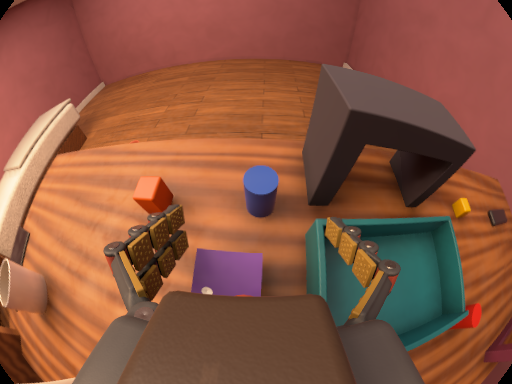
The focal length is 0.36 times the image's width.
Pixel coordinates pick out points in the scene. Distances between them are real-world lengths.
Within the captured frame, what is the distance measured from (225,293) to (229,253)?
0.118 ft

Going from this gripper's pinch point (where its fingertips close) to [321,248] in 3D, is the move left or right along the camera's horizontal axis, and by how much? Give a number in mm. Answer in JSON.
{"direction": "right", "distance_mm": 62}

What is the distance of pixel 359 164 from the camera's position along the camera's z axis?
287 mm

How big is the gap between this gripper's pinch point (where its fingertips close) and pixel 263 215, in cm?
6.9

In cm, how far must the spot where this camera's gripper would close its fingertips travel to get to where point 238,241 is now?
6.8

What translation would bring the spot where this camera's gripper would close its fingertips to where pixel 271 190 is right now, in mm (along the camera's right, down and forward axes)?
(16, -34, 25)

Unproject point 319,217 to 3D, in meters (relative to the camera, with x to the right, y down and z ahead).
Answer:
(0.085, 0.034, 0.238)

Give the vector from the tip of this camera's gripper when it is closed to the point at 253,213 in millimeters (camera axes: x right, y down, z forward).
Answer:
(-3, -5, 67)

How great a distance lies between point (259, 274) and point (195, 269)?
5.7 cm

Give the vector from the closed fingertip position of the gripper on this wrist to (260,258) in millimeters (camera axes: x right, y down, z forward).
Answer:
(4, 25, -11)

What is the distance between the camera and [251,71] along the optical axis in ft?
7.488

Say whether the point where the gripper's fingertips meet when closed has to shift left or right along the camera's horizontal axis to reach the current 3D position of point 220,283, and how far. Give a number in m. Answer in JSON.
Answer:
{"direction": "left", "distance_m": 0.030}

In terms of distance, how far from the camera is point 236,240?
8.82 inches

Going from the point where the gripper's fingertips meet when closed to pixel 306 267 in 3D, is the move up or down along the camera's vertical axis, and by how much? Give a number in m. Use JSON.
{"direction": "down", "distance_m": 0.055}

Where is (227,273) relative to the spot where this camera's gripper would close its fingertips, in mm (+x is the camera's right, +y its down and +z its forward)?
(-24, 37, -18)

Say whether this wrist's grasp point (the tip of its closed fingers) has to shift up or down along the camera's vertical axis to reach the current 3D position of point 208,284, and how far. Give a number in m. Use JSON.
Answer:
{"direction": "down", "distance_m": 0.047}

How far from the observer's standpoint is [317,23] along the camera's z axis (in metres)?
1.942

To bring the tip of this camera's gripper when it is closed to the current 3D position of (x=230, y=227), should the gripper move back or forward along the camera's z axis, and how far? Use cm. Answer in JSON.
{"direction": "forward", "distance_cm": 6.7}

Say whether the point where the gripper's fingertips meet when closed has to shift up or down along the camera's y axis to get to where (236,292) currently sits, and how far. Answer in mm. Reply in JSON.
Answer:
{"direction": "down", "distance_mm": 51}
